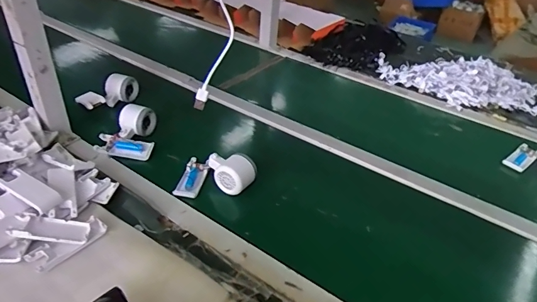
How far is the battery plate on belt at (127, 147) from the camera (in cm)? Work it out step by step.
Edges: (94, 145), (150, 155)
True size ≈ 10.9 cm
Size in pixels = √((150 - 94)² + (155 - 145)²) = 57 px
Focal length ≈ 400 px
Distance = focal length × true size / size in pixels = 400 × 10.9 / 57 = 76.5 cm
